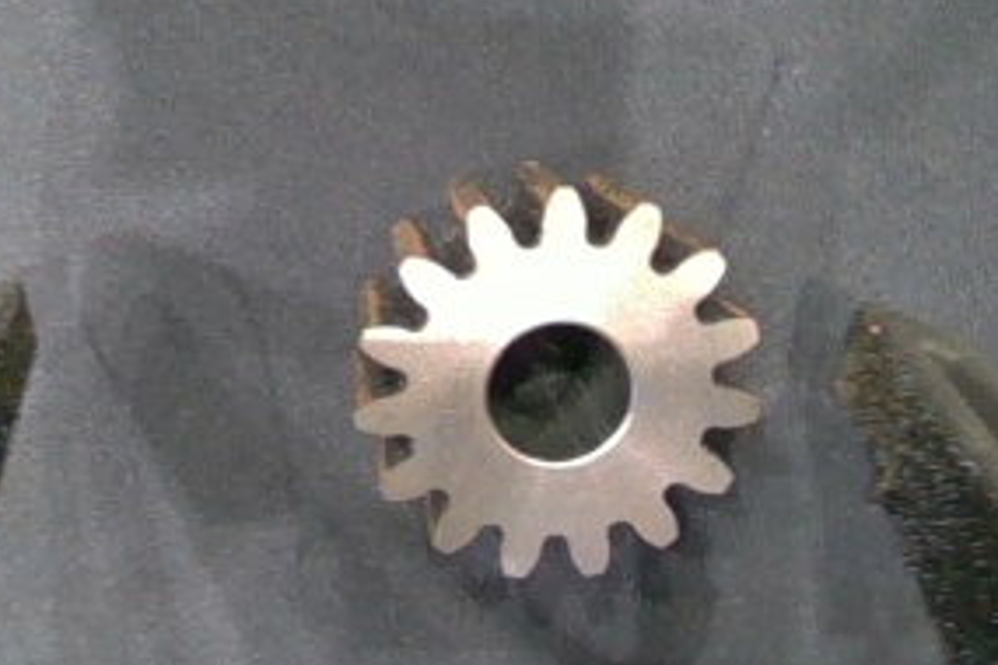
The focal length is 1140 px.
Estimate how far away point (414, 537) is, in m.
0.149
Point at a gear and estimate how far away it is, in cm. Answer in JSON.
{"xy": [541, 400], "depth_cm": 13.3}
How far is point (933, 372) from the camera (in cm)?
10.9
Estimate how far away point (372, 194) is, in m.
0.137
